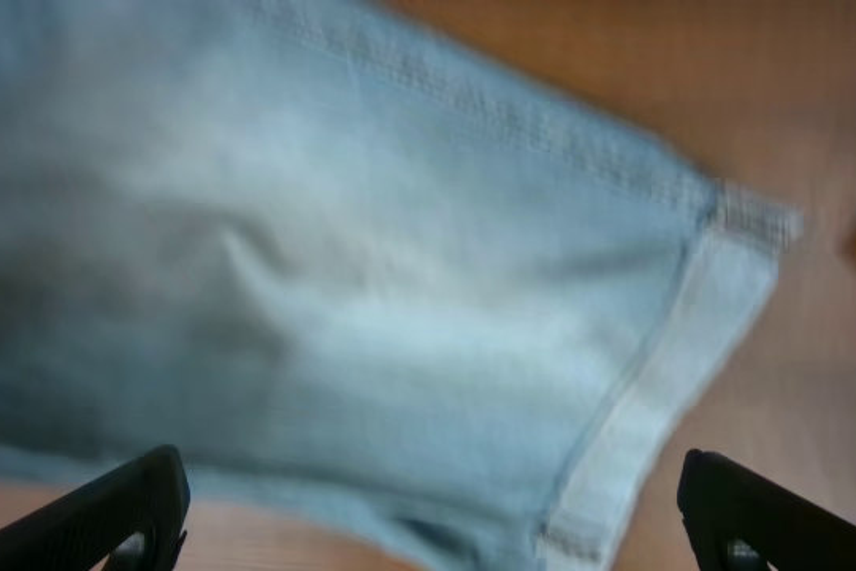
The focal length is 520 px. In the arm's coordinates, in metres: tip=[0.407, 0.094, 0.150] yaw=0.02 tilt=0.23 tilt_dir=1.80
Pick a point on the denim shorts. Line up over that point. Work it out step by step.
Denim shorts: pixel (330, 264)
Where the gripper would land: (461, 289)
Error right in the picture ≈ -0.065 m
Error up in the picture ≈ 0.011 m
Picture right, in the arm's axes = (cos(yaw), sin(yaw)) = (cos(0.02), sin(0.02)) = (1.000, 0.020)
Picture up, in the arm's axes = (-sin(yaw), cos(yaw)) = (-0.020, 1.000)
Move = error right × picture right + error up × picture up = -0.065 × (1.000, 0.020) + 0.011 × (-0.020, 1.000) = (-0.065, 0.010) m
Target = tip + move = (0.407, 0.094) + (-0.065, 0.010) = (0.342, 0.104) m
Length of the move = √((-0.065)² + 0.010²) = 0.066 m
Lined up before the move (within 0.02 m)? 0.066 ≥ 0.02, so no
